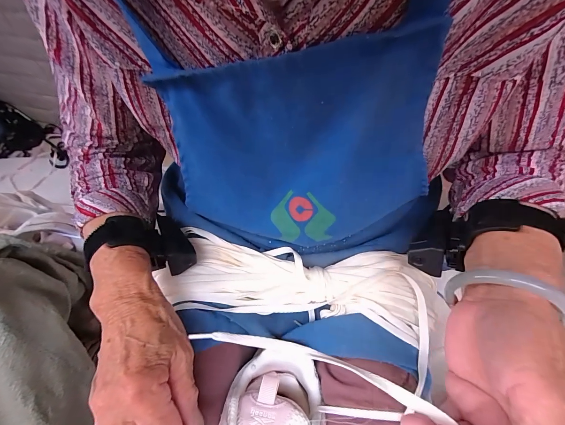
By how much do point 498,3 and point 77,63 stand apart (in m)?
0.305

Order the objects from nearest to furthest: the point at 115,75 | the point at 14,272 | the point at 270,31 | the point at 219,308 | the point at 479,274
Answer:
the point at 270,31
the point at 479,274
the point at 115,75
the point at 219,308
the point at 14,272

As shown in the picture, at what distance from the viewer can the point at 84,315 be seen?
0.546 meters

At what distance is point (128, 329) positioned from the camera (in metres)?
0.202

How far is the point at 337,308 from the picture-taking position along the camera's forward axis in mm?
299

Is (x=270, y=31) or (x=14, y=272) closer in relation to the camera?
(x=270, y=31)

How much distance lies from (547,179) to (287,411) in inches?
11.31

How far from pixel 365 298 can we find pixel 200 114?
0.245 meters

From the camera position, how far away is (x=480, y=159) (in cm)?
25.5

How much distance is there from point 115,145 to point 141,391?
236 millimetres

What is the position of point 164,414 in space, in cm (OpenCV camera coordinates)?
(-8.1, 13.9, 18.2)

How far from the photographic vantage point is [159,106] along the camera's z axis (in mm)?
239

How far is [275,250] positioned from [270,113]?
0.550 feet

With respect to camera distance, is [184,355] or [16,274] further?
[16,274]

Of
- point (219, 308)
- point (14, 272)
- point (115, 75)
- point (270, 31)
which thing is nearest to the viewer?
point (270, 31)

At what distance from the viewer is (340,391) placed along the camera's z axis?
0.255 meters

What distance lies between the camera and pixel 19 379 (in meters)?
0.324

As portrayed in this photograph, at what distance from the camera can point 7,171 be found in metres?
0.958

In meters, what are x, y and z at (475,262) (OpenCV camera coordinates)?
(0.148, 0.038, 0.202)

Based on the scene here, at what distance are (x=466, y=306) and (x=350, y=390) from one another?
5.48 inches

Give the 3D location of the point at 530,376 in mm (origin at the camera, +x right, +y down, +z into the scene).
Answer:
(119, 78, 126)

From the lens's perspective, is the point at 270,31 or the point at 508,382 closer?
the point at 508,382

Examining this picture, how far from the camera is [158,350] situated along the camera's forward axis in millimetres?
196
